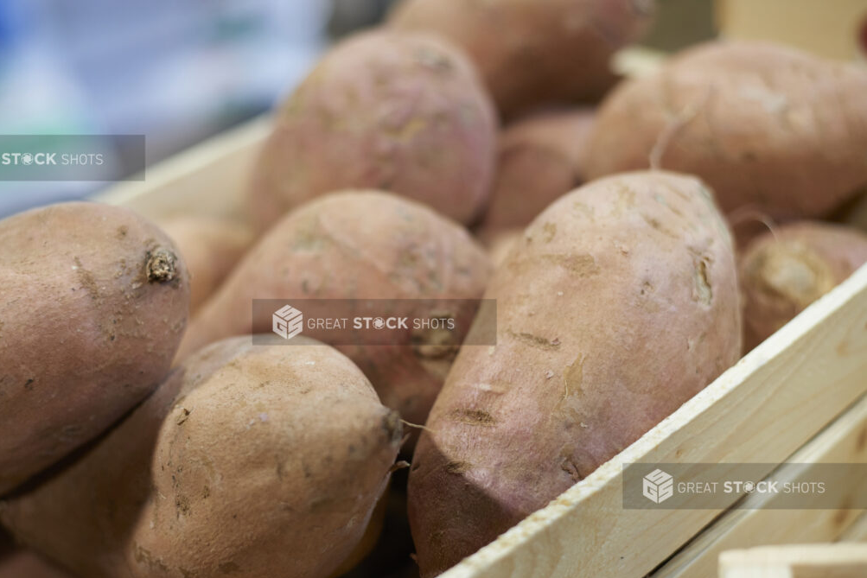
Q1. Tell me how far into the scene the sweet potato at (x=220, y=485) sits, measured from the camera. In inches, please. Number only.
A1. 15

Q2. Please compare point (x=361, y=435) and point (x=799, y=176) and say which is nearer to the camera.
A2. point (x=361, y=435)

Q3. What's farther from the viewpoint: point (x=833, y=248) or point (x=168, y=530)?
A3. point (x=833, y=248)

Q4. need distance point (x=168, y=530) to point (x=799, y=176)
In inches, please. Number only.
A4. 13

